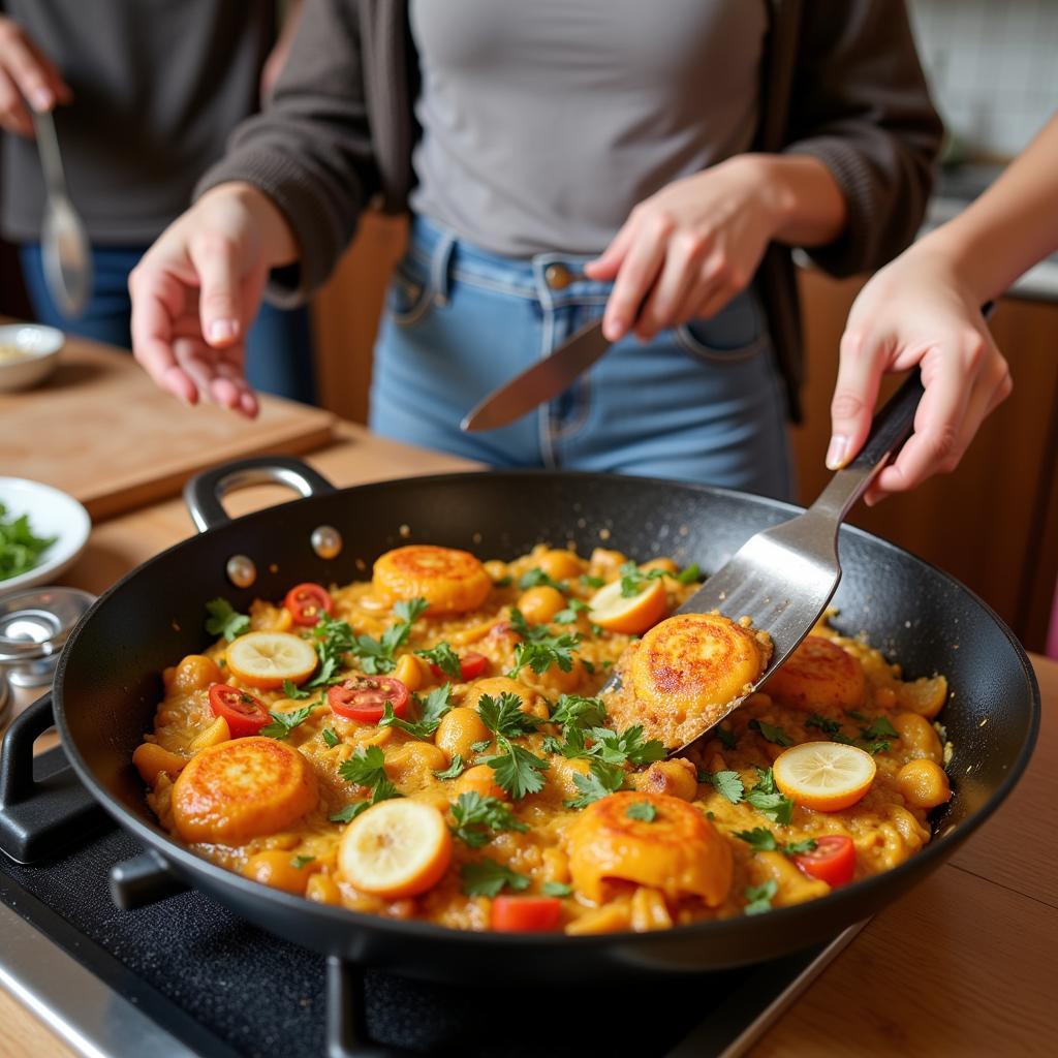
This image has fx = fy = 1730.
length of the belt loop on jeans at (441,266):
5.2 cm
the metal spoon at (60,227) vs the belt loop on jeans at (441,266) farther:
The metal spoon
the sliced cherry tomato at (367,697) measured length:
3.8 cm
measured depth of the sliced cherry tomato at (367,697):
81.2 cm
the belt loop on jeans at (441,266) width, estimated:
1.2 cm
